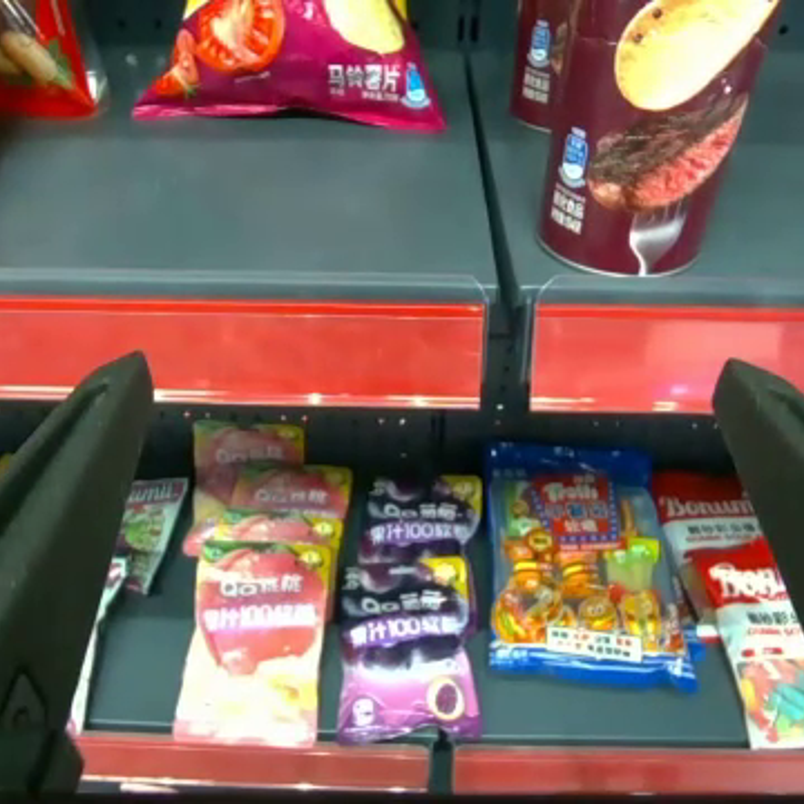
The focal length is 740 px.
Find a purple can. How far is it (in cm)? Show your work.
Pixel: (653, 135)
Opposite edges: (552, 103), (732, 147)
Apparent span = √((732 − 552)² + (147 − 103)²) = 185 px
Physical span ≈ 6.5 cm
Distance from the camera = focal length × physical span / apparent span = 740 × 6.5 / 185 = 26.0 cm
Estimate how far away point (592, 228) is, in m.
0.28
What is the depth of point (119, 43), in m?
0.47
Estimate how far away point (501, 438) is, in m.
0.72
